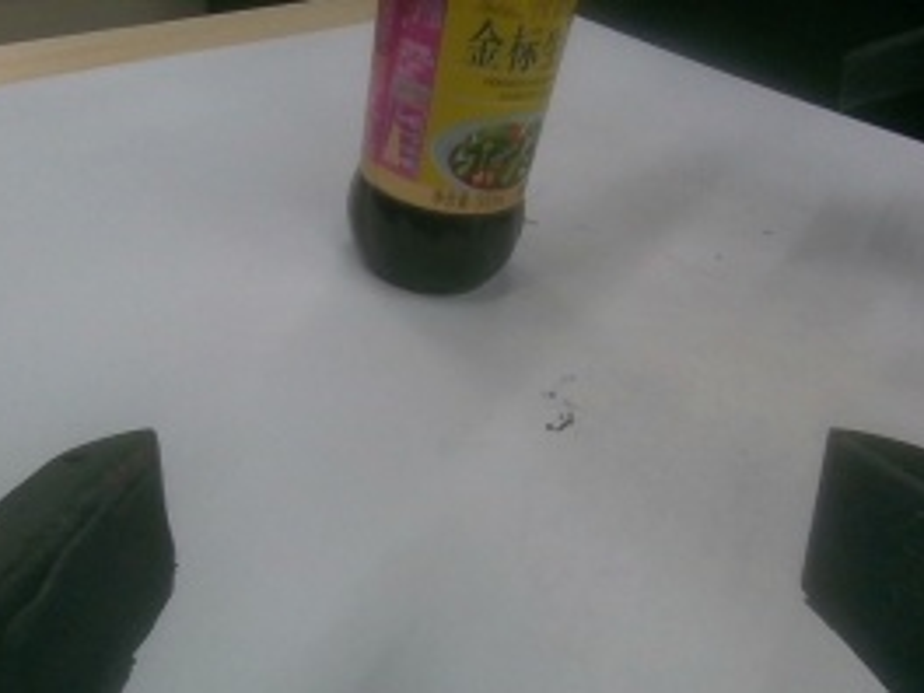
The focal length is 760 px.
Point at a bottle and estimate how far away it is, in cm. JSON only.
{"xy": [467, 54], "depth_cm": 22.1}
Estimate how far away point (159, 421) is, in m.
0.212
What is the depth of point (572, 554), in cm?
20.2
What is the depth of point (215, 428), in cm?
21.4
